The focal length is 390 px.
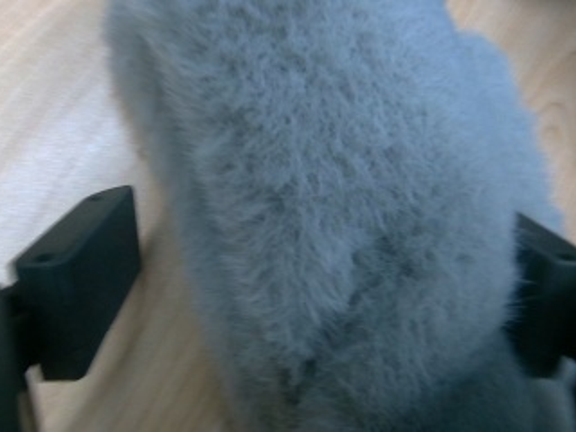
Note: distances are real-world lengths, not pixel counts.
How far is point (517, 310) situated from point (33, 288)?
3.46 inches

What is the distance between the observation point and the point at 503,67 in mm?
171

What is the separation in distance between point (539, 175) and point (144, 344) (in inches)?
5.95

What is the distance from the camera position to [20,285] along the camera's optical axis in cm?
5.9

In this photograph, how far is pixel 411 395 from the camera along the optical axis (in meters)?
0.077

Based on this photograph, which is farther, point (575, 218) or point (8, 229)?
point (575, 218)

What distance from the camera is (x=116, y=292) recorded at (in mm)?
79

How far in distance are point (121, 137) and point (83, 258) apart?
5.9 centimetres

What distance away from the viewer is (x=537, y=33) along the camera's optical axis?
189 millimetres

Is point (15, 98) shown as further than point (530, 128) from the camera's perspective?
No

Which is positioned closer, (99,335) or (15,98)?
(99,335)

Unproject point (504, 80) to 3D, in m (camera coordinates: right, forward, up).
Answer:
(0.089, 0.168, 0.056)

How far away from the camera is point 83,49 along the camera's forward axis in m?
0.119

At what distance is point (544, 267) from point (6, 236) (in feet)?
0.402

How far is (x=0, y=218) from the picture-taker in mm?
98

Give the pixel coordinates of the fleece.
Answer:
[342,224]

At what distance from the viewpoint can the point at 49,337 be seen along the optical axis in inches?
2.43

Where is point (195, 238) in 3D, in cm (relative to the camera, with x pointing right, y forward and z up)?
(-2.4, 9.9, -0.6)
